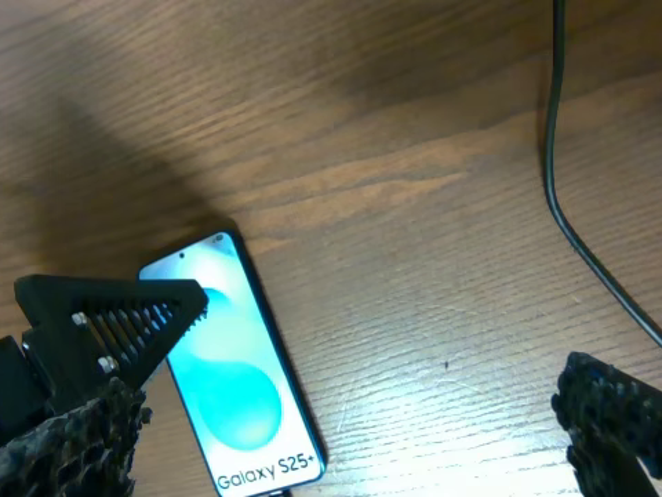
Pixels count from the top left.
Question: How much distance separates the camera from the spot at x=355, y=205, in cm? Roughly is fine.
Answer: 26 centimetres.

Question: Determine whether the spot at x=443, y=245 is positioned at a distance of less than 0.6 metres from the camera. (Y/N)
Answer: Y

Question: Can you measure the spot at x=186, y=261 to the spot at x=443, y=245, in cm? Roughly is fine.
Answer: I get 15 centimetres.

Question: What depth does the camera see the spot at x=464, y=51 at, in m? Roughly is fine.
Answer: Looks like 0.24 metres.

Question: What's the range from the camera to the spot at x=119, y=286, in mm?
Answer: Somewhere near 199 millimetres.

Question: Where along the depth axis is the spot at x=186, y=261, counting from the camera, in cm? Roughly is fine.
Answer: 27 centimetres, roughly.

